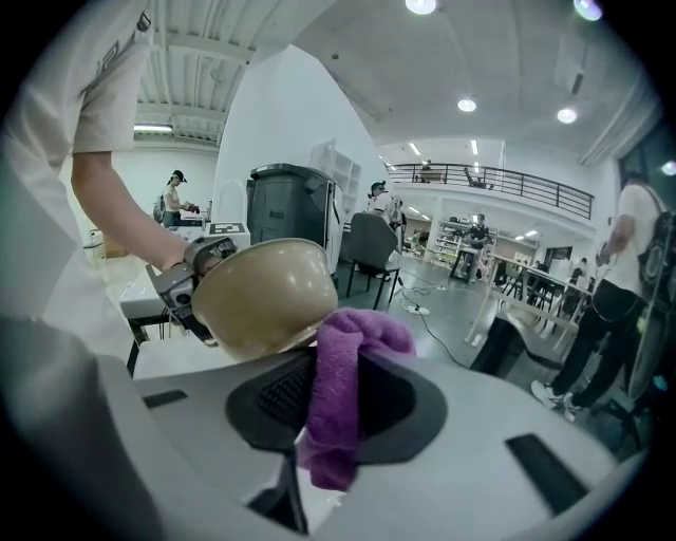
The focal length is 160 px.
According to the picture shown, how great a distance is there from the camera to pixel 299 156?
5.627ft

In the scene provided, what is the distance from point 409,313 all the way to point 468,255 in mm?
2774

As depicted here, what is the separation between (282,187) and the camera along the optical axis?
0.873m

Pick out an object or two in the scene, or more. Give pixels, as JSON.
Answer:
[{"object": "cloth", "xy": [341, 391]}]

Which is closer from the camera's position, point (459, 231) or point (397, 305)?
point (397, 305)

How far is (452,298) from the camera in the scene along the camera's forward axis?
184.3cm

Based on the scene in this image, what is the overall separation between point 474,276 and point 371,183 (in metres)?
3.082

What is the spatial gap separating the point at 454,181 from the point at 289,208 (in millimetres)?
5196

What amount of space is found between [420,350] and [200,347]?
1123 mm

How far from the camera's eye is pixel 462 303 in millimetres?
1710

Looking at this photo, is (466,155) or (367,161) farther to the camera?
(466,155)

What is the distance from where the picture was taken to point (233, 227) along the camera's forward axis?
21.7 cm

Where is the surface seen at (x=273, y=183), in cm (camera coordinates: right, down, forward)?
(-41.5, -53.1, 90.0)

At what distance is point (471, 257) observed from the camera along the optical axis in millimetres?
2849

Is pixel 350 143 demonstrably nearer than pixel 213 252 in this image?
No

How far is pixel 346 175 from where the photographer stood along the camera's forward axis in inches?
92.40

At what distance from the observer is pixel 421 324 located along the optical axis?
1.191m

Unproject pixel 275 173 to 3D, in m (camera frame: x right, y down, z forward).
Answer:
(-0.390, -0.576, 0.863)
